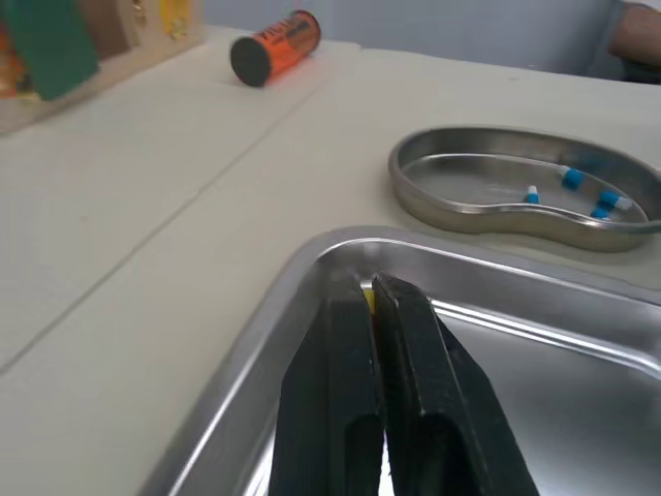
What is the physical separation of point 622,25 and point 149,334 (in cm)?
111.0

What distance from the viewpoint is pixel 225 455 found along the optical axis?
141mm

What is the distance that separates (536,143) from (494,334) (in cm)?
18.2

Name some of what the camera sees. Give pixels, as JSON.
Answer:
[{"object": "yellow-ended capsule", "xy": [369, 301]}]

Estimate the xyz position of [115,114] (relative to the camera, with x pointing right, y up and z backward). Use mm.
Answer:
(-207, 128, -383)

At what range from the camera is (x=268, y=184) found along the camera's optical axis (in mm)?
295

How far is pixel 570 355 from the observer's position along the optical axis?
7.39 inches

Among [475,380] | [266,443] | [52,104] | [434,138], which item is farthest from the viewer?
[52,104]

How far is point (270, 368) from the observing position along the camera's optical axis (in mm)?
165

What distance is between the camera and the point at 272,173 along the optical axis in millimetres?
307

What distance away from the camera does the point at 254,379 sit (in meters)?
0.157

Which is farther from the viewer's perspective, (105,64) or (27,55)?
(105,64)

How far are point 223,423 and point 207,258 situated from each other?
0.115 metres

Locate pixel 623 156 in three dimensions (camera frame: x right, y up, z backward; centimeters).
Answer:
(20.0, 6.4, -27.8)

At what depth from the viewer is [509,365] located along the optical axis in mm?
185

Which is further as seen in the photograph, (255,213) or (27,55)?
(27,55)

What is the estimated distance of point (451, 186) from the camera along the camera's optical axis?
0.289 meters

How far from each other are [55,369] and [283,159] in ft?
0.677
